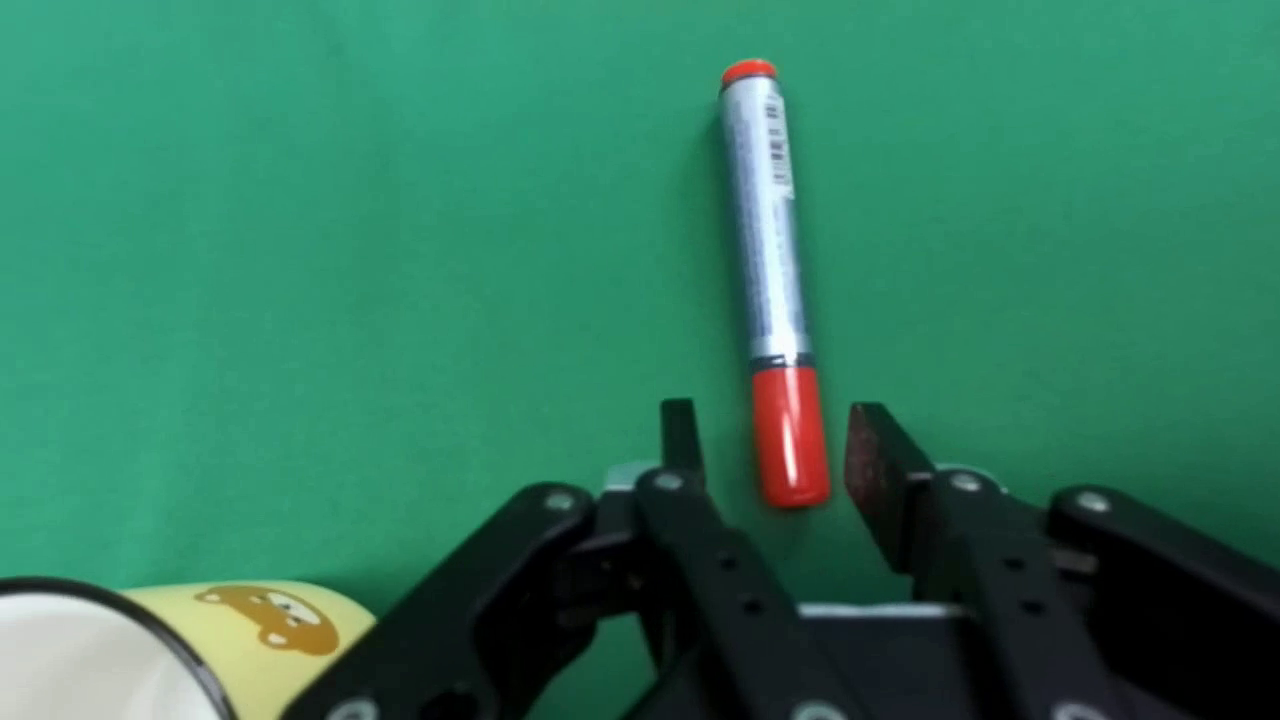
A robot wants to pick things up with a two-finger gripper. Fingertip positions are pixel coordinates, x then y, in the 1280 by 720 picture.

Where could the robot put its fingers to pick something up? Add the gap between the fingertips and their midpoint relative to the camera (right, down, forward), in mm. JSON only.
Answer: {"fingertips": [[703, 286], [837, 272]], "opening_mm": 40, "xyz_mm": [38, -25, 220]}

